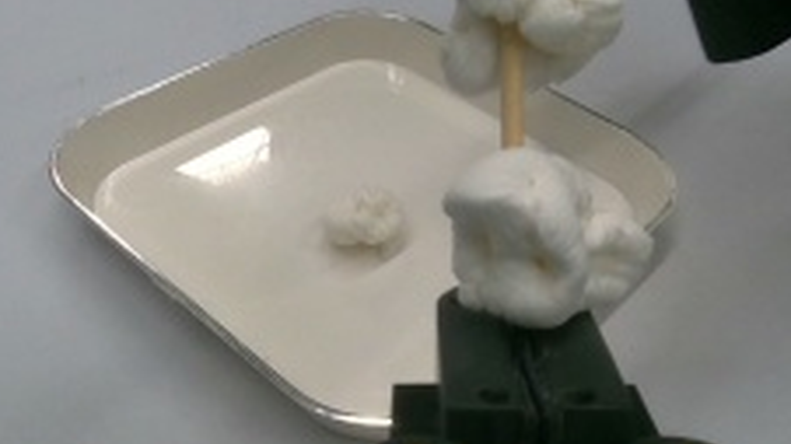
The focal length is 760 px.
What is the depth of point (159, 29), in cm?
30.4
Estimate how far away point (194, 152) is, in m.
0.252
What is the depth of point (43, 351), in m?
0.195
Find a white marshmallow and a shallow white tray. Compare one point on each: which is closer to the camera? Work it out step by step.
White marshmallow: pixel (554, 253), depth ≈ 9.1 cm
Shallow white tray: pixel (208, 169), depth ≈ 24.6 cm
Comparison: 9.1 < 24.6
Closer to the camera: white marshmallow
